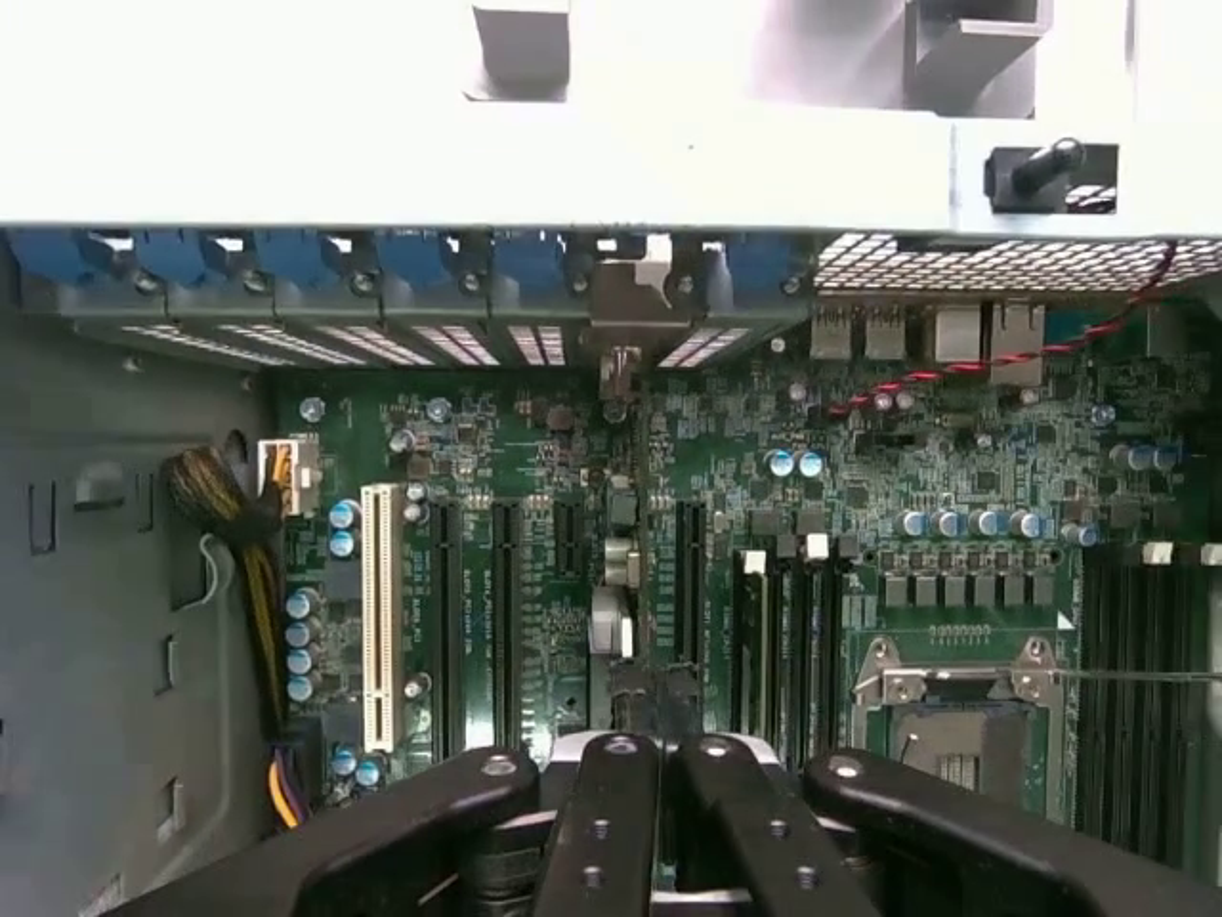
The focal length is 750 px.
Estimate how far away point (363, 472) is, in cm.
25.0
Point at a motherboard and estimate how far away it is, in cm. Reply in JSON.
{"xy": [531, 562], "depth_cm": 25.3}
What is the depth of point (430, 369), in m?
0.251
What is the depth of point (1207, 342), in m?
0.260
